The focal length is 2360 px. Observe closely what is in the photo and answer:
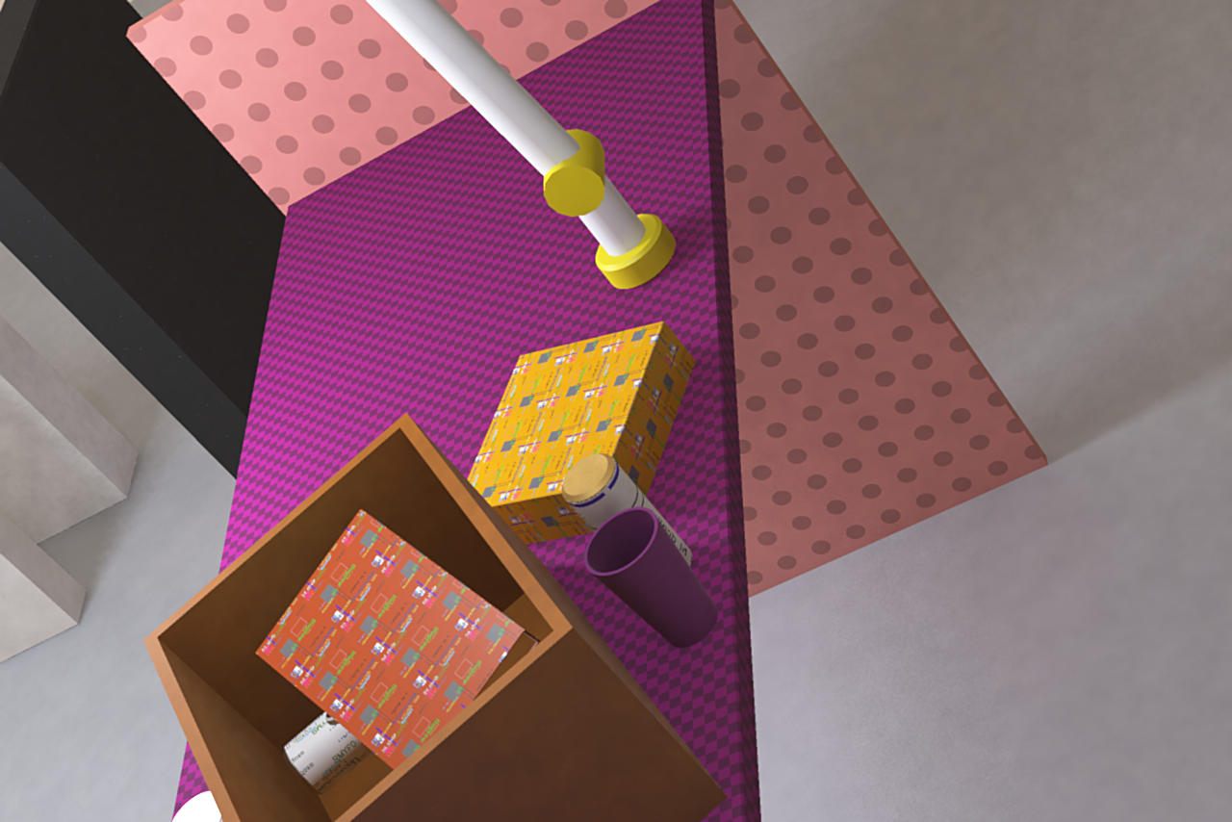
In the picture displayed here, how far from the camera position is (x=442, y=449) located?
240.4 centimetres

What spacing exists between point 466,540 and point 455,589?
0.26 meters

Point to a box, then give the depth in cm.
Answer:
(577, 421), 219.0 cm

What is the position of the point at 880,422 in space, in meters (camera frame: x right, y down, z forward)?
(0.362, 0.015, 3.230)

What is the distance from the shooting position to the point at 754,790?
184.6 cm

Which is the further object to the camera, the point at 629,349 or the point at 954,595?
the point at 954,595

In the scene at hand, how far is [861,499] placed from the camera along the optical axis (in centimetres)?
332.1

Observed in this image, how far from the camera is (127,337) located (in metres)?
3.28

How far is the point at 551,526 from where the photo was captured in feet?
7.13

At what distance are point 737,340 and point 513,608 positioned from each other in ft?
3.48

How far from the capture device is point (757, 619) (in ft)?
11.16

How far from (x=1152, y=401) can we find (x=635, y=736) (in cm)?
166.4

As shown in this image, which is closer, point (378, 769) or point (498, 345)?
point (378, 769)

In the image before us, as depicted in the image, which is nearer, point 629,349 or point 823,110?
point 629,349

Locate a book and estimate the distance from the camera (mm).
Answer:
(391,641), 1856 mm

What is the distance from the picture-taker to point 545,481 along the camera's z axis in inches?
84.78

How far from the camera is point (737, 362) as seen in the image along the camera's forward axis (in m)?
3.16

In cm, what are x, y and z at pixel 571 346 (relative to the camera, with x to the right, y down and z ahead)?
(-4.3, -6.3, 228.5)

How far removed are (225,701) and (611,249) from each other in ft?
2.05
